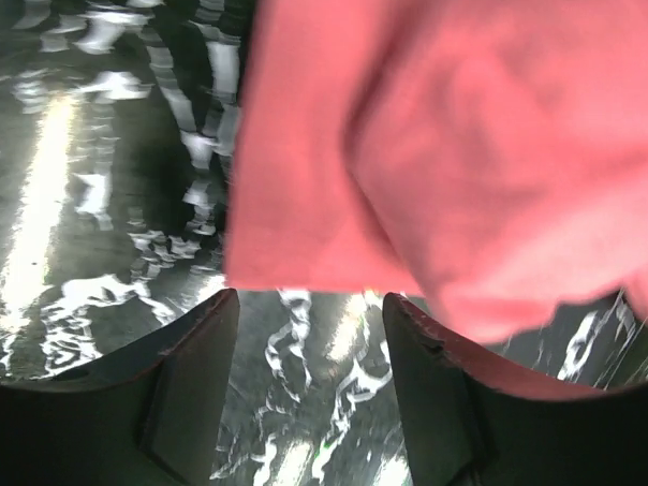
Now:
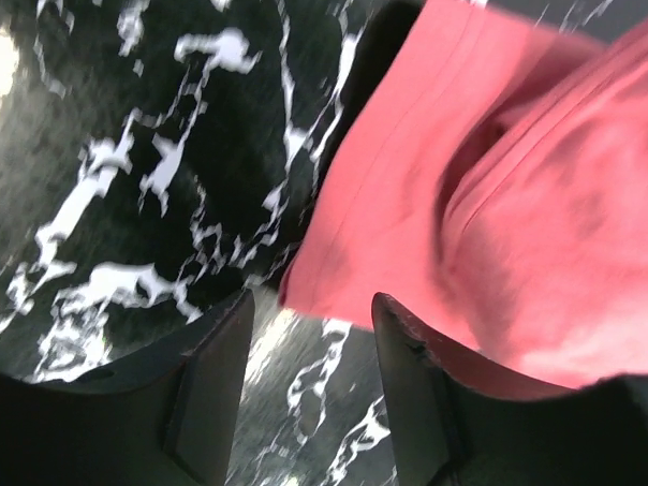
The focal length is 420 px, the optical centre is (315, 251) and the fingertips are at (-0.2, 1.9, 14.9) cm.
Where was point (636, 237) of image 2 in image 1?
[522, 163]
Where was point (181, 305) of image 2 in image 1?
[146, 299]
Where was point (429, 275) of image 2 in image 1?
[363, 229]
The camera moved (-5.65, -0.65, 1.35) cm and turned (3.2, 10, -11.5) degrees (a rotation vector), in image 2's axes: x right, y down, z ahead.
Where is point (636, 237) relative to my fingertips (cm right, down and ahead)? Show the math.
Same point in image 1: (522, 163)
Lens distortion: small
Without the rotation = (522, 163) rotated by (-3.2, -10, 11.5) degrees = (446, 225)
Parallax in x = 446 - 636 = -190 px
Pixels from centre = 446 - 315 = 131 px
Depth = (focal length * move right - pixels from centre * move ahead) / parallax = (420 * (-5.65) - 131 * 1.35) / (-190) = (-2373 - 176.85) / (-190) = -2549.85 / (-190) = 13.4 cm
Right of the camera ≈ 10.4 cm
Down from the camera ≈ -0.5 cm
Offset = (right, down, depth) - fingertips = (10.4, -0.5, 13.4) - (-0.2, 1.9, 14.9) = (10.6, -2.4, -1.5) cm
If I closed now, would that point be between the fingertips? no
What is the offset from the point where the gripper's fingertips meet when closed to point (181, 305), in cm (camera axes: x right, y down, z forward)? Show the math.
Same point in image 1: (146, 299)
Lens distortion: small
Without the rotation = (146, 299) rotated by (-3.2, -10, 11.5) degrees = (43, 282)
Parallax in x = 43 - 181 = -138 px
Pixels from centre = 43 - 315 = -272 px
Depth = (focal length * move right - pixels from centre * move ahead) / parallax = (420 * (-5.65) - (-272) * 1.35) / (-138) = (-2373 - (-367.2)) / (-138) = -2005.8 / (-138) = 14.5 cm
Right of the camera = (x - centre x) * depth / focal length = (181 - 315) * 14.5 / 420 = -4.6 cm
Down from the camera = (y - centre y) * depth / focal length = (305 - 251) * 14.5 / 420 = 1.9 cm
Offset = (right, down, depth) - fingertips = (-4.6, 1.9, 14.5) - (-0.2, 1.9, 14.9) = (-4.4, 0.0, -0.4) cm
If I closed now, would that point be between the fingertips? maybe
